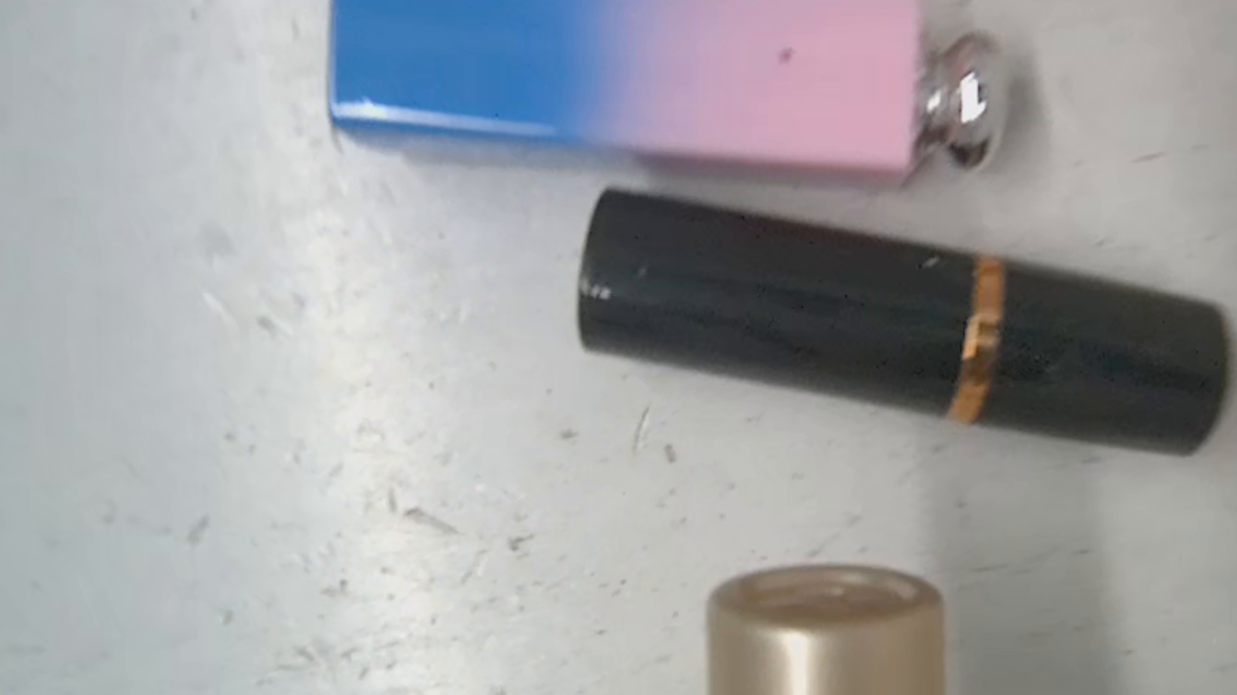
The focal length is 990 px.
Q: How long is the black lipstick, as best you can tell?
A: 8.1 cm.
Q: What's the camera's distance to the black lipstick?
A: 12.1 cm.
